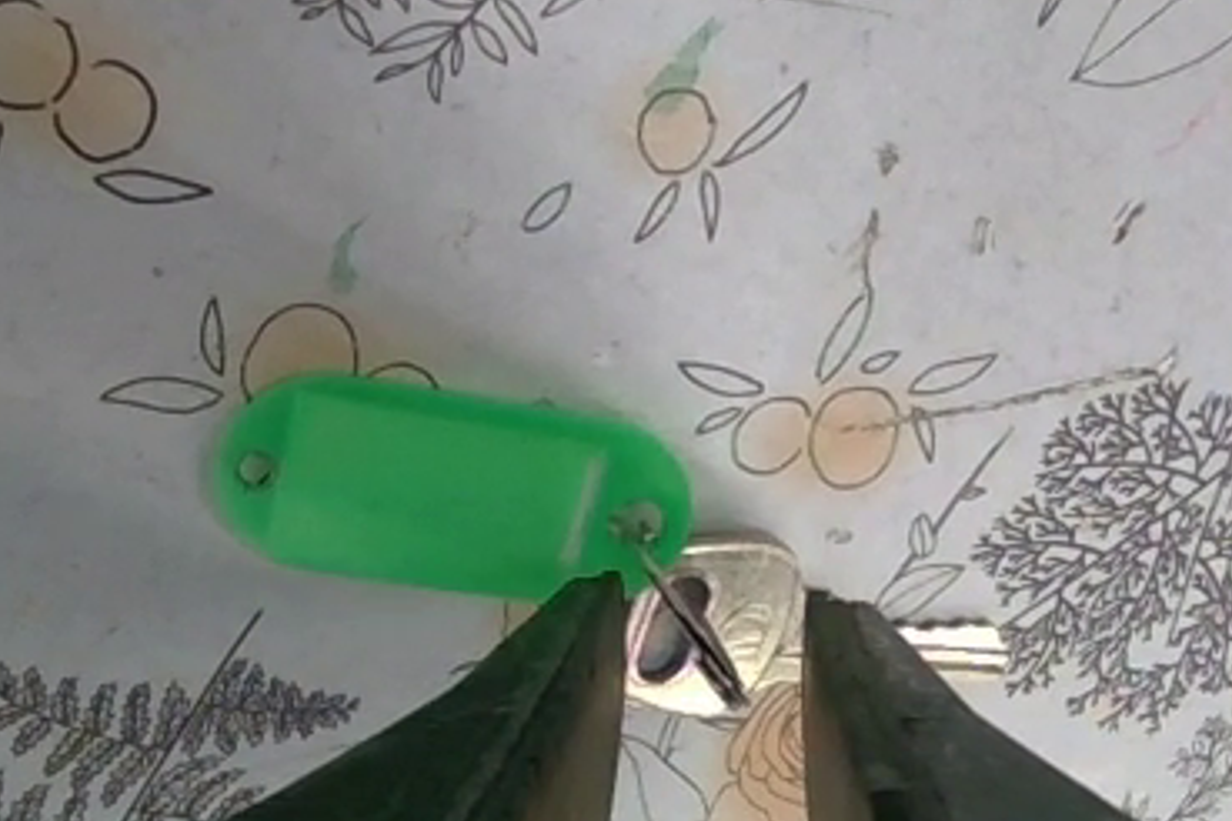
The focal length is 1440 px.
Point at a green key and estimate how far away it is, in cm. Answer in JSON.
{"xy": [449, 485], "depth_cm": 14.6}
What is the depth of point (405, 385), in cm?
14.3
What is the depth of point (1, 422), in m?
0.13
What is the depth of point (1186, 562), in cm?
18.8
